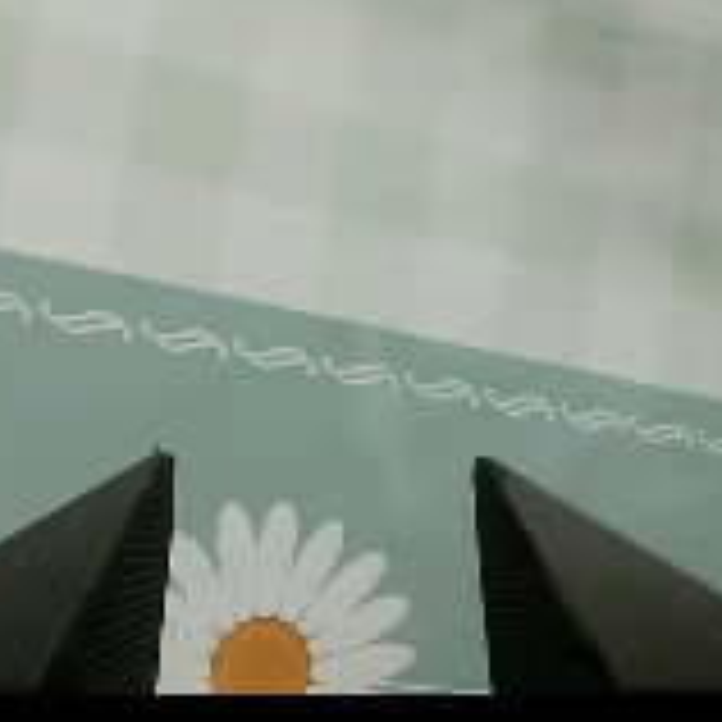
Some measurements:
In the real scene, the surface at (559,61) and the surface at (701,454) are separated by 175 mm, point to point.
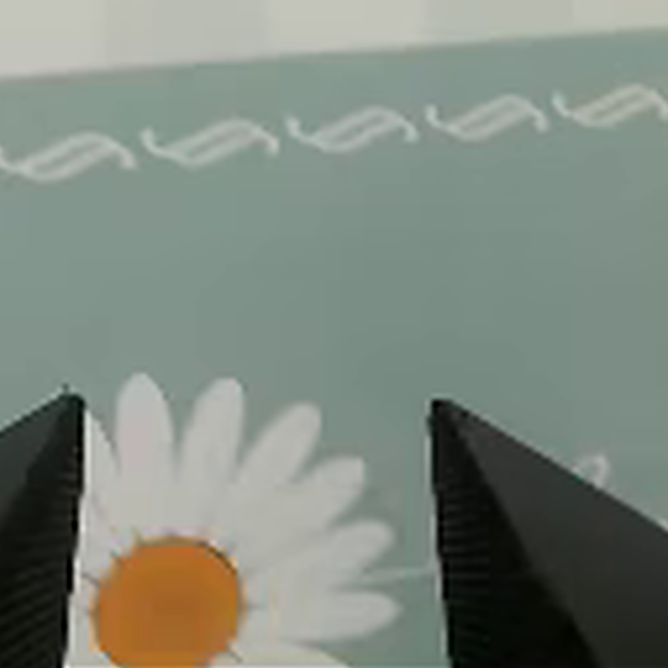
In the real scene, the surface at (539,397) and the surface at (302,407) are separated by 64 mm, point to point.
